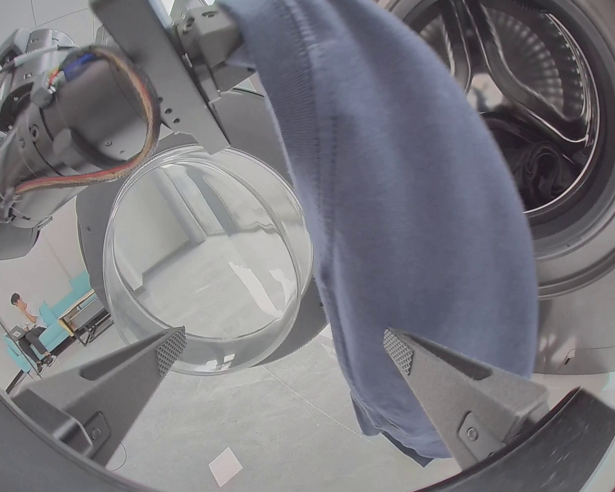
> Check whether the distance from the camera to the spot at <86, 201> exceeds 10 centimeters. Reply YES or NO.
YES
> How far is the spot at <165, 400> to the spot at <173, 398>? Tell me briefly.
About 4.0 centimeters apart.
> Report the depth value at the spot at <284, 398>. Answer in a sentence.
It's about 51.7 centimeters away.
> Camera-to-spot at <253, 134> range? Tell me briefly.
22.8 centimeters.
> How far is the spot at <246, 122> located from the spot at <113, 227>? Tell me briefly.
Approximately 23.6 centimeters.
